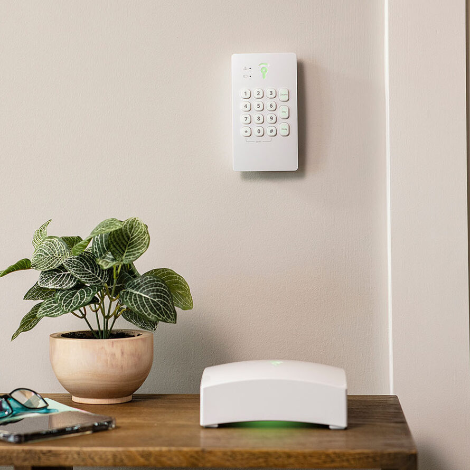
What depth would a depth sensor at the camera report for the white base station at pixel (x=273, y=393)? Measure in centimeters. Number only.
79
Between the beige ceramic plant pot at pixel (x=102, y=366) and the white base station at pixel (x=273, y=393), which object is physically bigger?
white base station
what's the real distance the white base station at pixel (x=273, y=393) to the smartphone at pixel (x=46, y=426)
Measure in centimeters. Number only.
25
